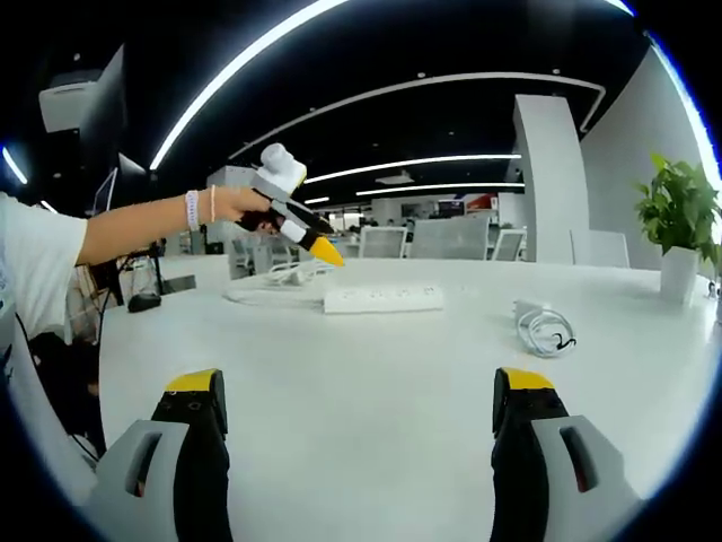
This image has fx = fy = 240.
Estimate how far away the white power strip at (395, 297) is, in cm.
41.3
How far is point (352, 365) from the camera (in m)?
0.24
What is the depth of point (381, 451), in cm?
12.1
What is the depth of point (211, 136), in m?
2.93
